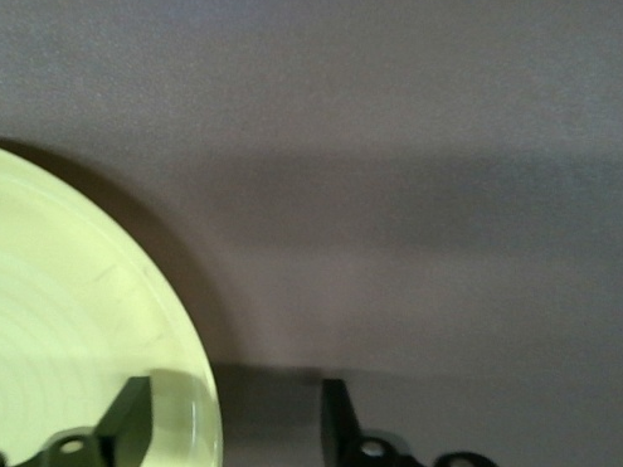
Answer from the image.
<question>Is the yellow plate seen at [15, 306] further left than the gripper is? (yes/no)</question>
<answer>yes</answer>
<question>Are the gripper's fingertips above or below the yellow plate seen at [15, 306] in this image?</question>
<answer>below</answer>
